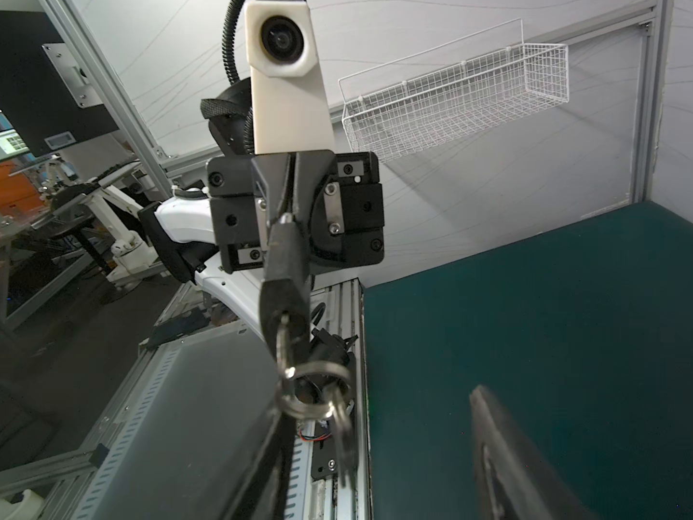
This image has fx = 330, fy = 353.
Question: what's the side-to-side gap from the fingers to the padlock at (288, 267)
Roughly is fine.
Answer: Left by 1 in

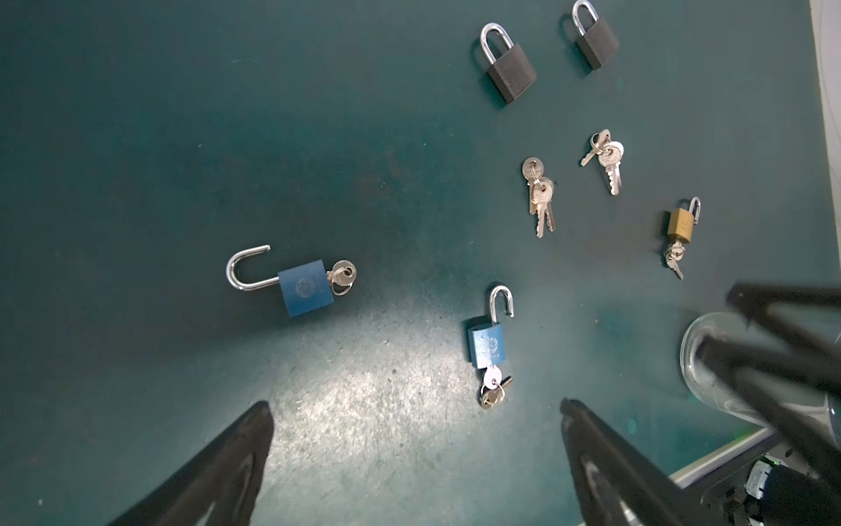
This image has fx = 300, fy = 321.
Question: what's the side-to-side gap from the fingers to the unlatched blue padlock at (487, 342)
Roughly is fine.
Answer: Right by 2 in

